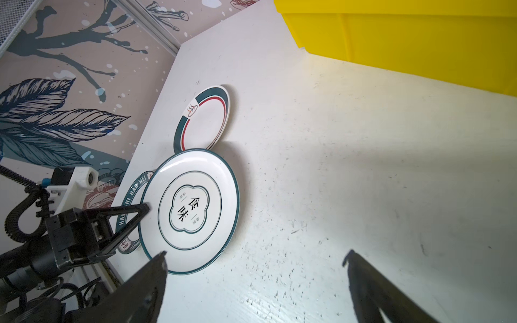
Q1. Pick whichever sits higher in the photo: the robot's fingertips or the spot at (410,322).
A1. The robot's fingertips are higher in the photo.

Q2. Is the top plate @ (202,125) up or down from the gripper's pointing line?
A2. Shift down.

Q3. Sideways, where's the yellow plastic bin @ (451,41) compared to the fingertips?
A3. Approximately 16.6 centimetres right.

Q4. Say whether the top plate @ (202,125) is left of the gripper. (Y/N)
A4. Y

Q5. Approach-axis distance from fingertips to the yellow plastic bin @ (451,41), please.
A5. About 11.5 centimetres.

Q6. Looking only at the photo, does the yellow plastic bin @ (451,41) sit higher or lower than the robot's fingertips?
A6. The yellow plastic bin @ (451,41) is higher in the photo.

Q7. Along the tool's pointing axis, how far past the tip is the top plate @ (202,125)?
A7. Approximately 35.0 centimetres.

